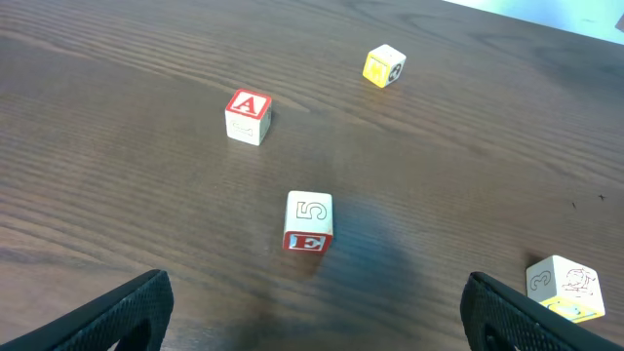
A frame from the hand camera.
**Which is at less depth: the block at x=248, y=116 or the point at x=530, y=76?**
block at x=248, y=116

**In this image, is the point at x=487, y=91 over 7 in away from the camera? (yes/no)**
yes

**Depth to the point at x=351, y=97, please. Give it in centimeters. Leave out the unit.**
33.1

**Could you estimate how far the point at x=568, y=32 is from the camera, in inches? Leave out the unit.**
20.5

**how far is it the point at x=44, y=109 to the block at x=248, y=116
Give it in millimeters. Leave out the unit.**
174

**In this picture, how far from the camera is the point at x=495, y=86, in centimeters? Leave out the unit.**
38.7

